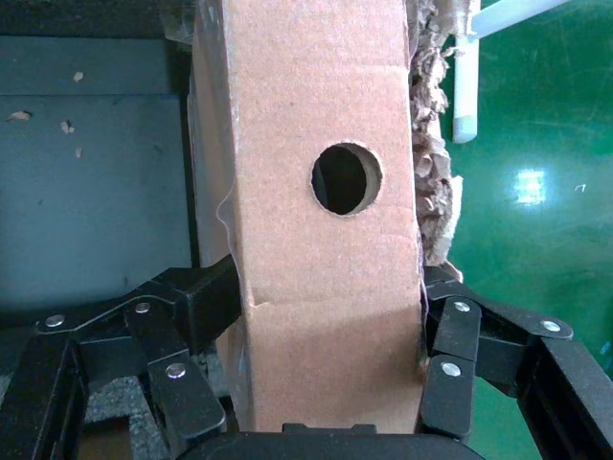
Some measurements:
(1) How far away does pixel [49, 150] sit from the point where this was shot in cm?
Solution: 28.5 centimeters.
(2) Taking depth into account, what's the distance between pixel [325, 140] and the cardboard box at [321, 239] in cm?
Solution: 2.6 centimeters.
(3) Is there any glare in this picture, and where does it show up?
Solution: Yes, a bright reflection on the green surface.
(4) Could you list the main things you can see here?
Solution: A brown piece of cardboard packaging with a hole, black gripper fingers, a shiny green surface, a dark grey-blue panel and a whitish tube-like piece are in view.
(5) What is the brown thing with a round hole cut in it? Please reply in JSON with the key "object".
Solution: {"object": "cardboard box"}
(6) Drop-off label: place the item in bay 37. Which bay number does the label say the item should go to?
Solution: The label says the item should go to bay 37.
